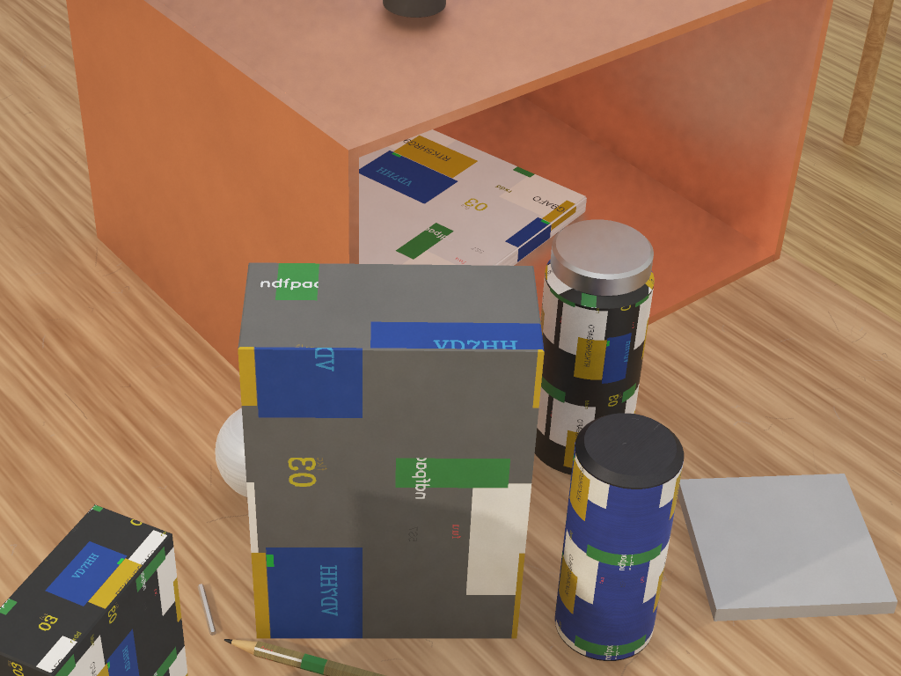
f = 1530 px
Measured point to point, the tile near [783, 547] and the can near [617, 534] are 0.162m apart.
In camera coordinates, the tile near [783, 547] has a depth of 0.862m.
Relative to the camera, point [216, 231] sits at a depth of 0.926m.
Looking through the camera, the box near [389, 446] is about 0.725m away.
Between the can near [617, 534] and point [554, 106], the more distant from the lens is point [554, 106].
